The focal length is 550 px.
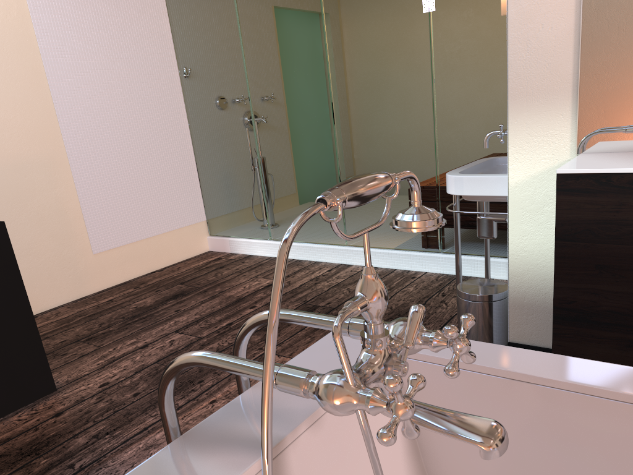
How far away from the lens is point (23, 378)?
228 centimetres

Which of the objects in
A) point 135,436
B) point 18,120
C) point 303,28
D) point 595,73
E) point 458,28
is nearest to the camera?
point 595,73

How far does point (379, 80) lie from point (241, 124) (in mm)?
1169

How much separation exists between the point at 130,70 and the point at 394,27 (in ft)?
6.21

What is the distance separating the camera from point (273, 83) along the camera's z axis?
374cm

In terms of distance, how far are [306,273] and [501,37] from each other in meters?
1.83

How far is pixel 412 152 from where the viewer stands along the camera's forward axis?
3318mm

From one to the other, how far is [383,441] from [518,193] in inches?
66.5

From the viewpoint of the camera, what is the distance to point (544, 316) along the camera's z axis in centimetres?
211

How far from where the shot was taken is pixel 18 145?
10.7ft

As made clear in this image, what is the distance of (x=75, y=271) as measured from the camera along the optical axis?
11.9 ft

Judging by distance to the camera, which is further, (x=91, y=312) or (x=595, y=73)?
(x=91, y=312)

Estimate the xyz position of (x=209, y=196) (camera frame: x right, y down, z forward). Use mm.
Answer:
(-868, -505, 4431)

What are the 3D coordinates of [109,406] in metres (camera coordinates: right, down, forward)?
(-0.85, 0.60, 2.24)

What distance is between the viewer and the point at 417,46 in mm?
3116

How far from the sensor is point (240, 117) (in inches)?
157

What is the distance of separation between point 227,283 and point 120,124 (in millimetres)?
1348

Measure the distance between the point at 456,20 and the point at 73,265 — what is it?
278cm

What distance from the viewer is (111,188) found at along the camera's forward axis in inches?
149

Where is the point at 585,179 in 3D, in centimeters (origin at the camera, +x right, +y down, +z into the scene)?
(75, -22, 152)

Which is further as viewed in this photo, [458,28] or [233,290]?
[233,290]

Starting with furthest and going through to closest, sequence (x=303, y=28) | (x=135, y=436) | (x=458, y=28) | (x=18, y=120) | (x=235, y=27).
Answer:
(x=235, y=27) → (x=303, y=28) → (x=18, y=120) → (x=458, y=28) → (x=135, y=436)

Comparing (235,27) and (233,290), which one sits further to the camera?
(235,27)
